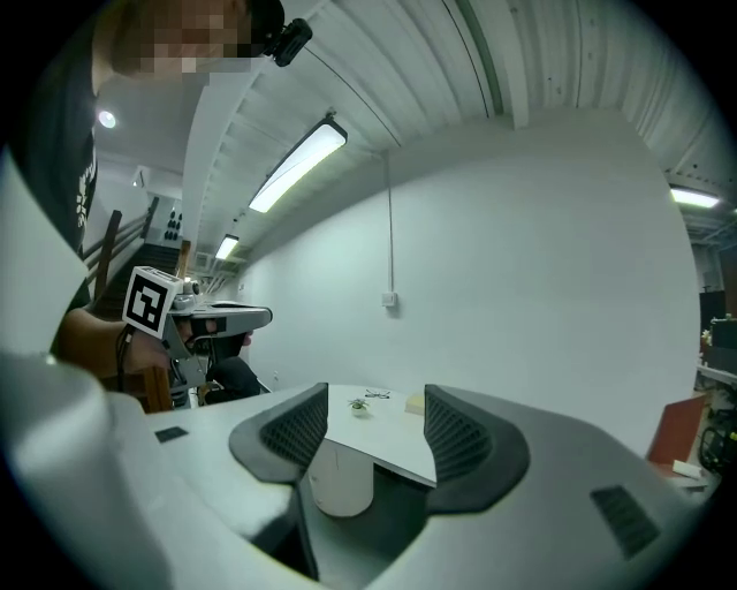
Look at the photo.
Input: distance camera the spot at pixel column 377, row 388
(1) 109.4 cm
(2) 54.5 cm
(3) 219.7 cm
Output: (1) 109.4 cm
Input: how far is it the spot at pixel column 232, row 367 to the spot at pixel column 357, row 373
(1) 121.1 cm
(2) 83.0 cm
Output: (1) 121.1 cm
Input: So how far away from us is the spot at pixel column 274, row 239 in this picture?
(1) 150.8 cm
(2) 239.2 cm
(3) 95.1 cm
Output: (2) 239.2 cm
Input: how about the spot at pixel column 232, row 367, is it farther than 300 cm from the camera
(1) No
(2) Yes
Output: (1) No
Input: Camera distance of the spot at pixel column 408, row 293?
(1) 108.7 cm
(2) 156.8 cm
Output: (1) 108.7 cm
Input: Guess how far the spot at pixel column 498, row 221 is from the lens.
(1) 79.5 cm
(2) 17.5 cm
(3) 37.3 cm
(4) 169.7 cm
Output: (1) 79.5 cm
